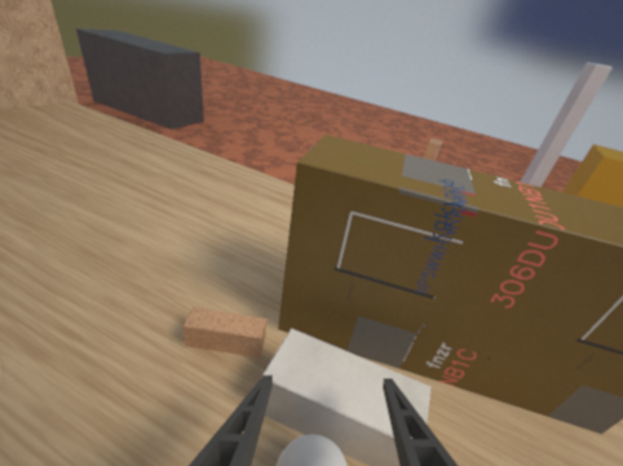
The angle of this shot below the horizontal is 33 degrees.
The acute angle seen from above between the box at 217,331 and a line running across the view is 6 degrees.
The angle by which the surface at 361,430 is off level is 89 degrees.
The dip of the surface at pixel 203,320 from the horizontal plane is 1 degree.
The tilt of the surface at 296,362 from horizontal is 0 degrees.
